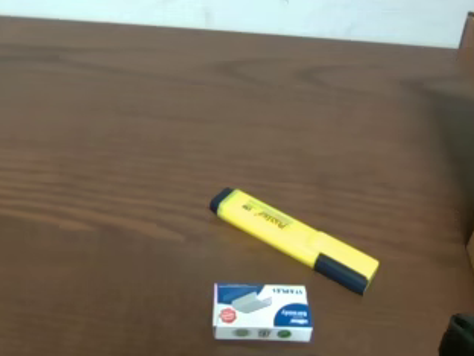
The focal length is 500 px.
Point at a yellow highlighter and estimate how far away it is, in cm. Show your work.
Location: (321, 253)
Edges: (214, 199), (372, 278)
Size in pixels = √((372 − 214)² + (278 − 199)²) = 177 px
True size ≈ 11.4 cm
Depth = focal length × true size ÷ size in pixels = 500 × 11.4 ÷ 177 = 32.2 cm
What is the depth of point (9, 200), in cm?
35.6
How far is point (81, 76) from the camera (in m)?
0.506
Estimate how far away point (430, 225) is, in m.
0.348
